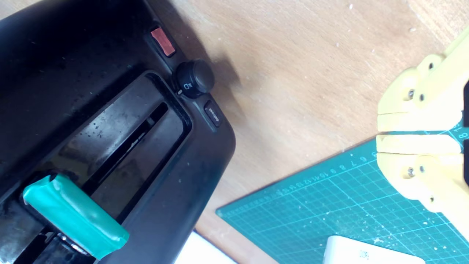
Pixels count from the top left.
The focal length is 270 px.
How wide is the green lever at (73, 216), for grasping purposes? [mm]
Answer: approximately 28 mm
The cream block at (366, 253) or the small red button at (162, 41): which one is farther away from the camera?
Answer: the cream block
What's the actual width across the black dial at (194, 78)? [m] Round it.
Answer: approximately 0.04 m
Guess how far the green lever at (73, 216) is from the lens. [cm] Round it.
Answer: approximately 16 cm
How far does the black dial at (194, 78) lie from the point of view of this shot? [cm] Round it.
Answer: approximately 26 cm
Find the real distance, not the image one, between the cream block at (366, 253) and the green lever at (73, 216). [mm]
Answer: approximately 403 mm
